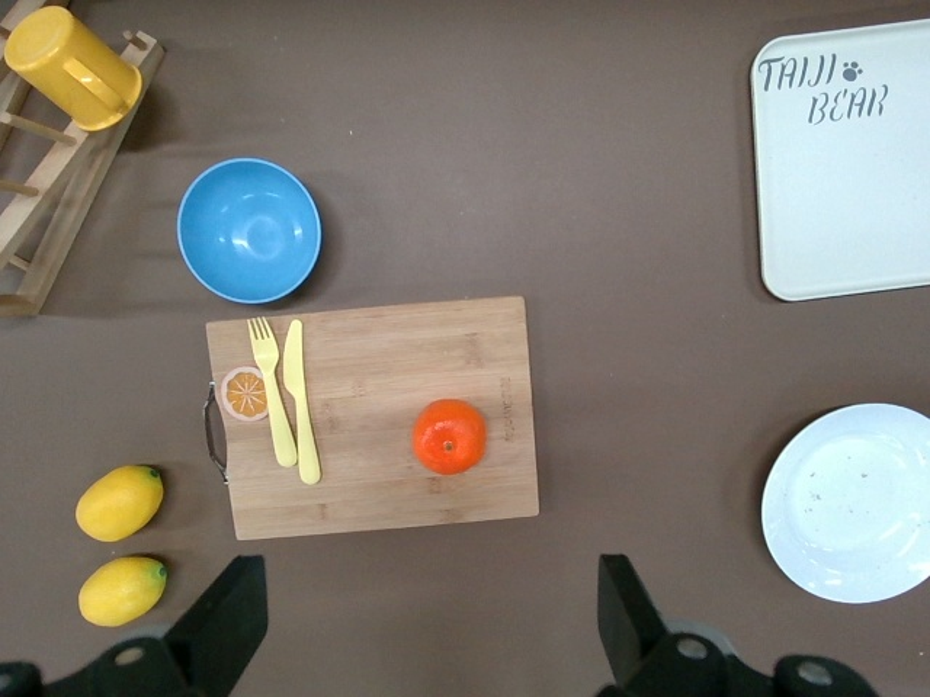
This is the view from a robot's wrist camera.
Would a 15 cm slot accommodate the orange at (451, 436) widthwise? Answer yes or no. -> yes
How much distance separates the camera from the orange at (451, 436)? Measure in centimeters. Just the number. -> 53.7
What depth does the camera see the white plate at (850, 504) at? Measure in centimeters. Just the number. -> 61.8
